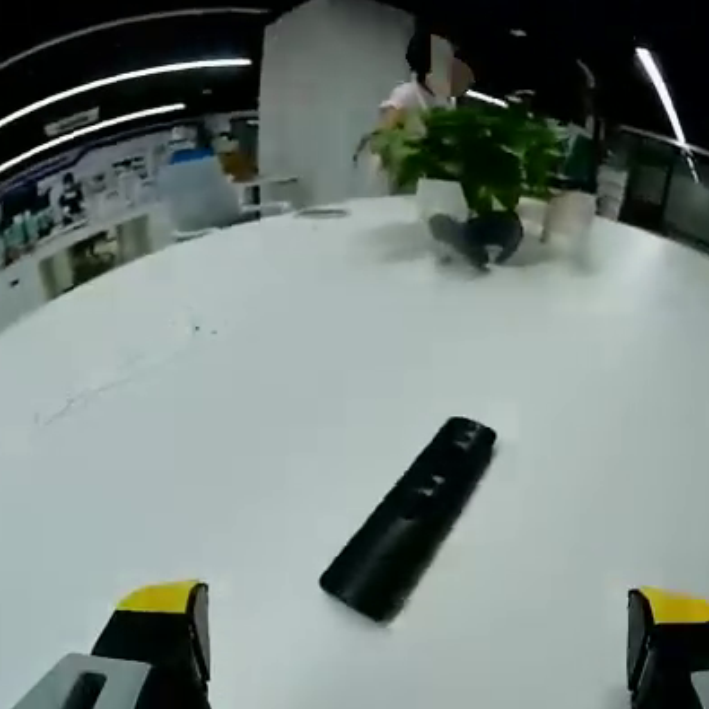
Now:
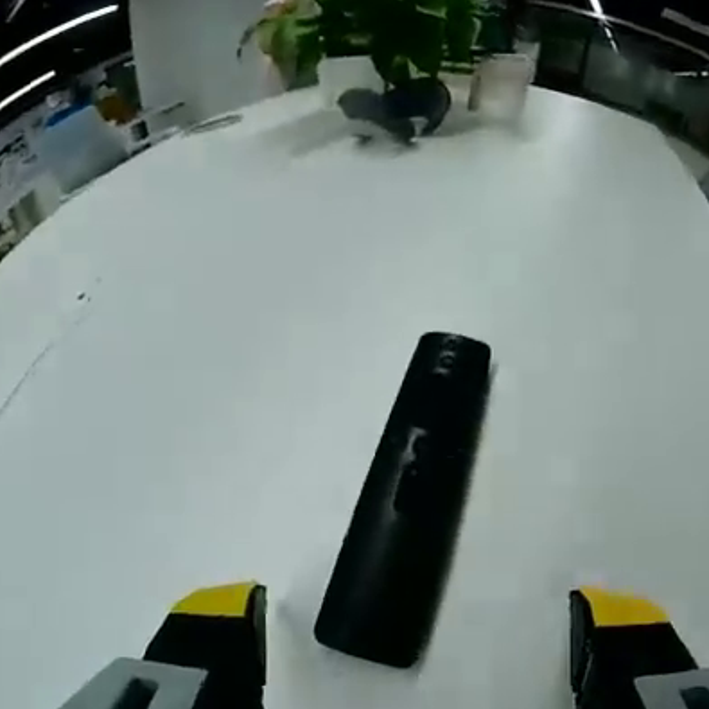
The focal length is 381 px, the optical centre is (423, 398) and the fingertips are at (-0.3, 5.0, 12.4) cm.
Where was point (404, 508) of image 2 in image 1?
[417, 518]
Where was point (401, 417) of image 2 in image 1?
[419, 469]
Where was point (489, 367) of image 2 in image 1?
[492, 447]
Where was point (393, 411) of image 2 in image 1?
[413, 465]
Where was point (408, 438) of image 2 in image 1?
[425, 481]
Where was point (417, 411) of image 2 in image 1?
[434, 467]
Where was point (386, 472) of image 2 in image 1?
[401, 499]
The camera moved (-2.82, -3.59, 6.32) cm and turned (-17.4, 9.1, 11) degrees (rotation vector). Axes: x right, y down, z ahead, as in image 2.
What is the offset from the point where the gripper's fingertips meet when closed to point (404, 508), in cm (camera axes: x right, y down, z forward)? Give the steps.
Match in image 1: (417, 518)
Lens distortion: small
With the camera's turn undone = (417, 518) rotated by (17.4, -9.1, -11) degrees = (369, 404)
Disparity in y = 404 − 508 = -104 px
Pixels from centre = 404 − 398 = 6 px
Depth = (focal length × move down − pixels from centre × move ahead) ÷ disparity = (381 × (-3.59) − 6 × 6.32) ÷ (-104) = (-1367.79 − 37.92) ÷ (-104) = -1405.71 ÷ (-104) = 13.5 cm
Right of the camera ≈ -0.7 cm
Down from the camera ≈ 4.1 cm
From the fingertips = (right, down, depth) − fingertips = (-0.7, 4.1, 13.5) − (-0.3, 5.0, 12.4) = (-0.4, -0.9, 1.1) cm
Between the fingers? maybe
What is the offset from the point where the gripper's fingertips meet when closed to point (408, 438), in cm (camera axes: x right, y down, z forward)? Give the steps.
Match in image 1: (425, 481)
Lens distortion: small
With the camera's turn undone = (425, 481) rotated by (17.4, -9.1, -11) degrees = (369, 369)
Disparity in y = 369 − 438 = -69 px
Pixels from centre = 369 − 398 = -29 px
Depth = (focal length × move down − pixels from centre × move ahead) ÷ disparity = (381 × (-3.59) − (-29) × 6.32) ÷ (-69) = (-1367.79 − (-183.28)) ÷ (-69) = -1184.51 ÷ (-69) = 17.2 cm
Right of the camera = (x − centre x) × depth ÷ focal length = (408 − 423) × 17.2 ÷ 381 = -0.7 cm
Down from the camera = (y − centre y) × depth ÷ focal length = (438 − 398) × 17.2 ÷ 381 = 1.8 cm
From the fingertips = (right, down, depth) − fingertips = (-0.7, 1.8, 17.2) − (-0.3, 5.0, 12.4) = (-0.4, -3.2, 4.8) cm
Between the fingers? no
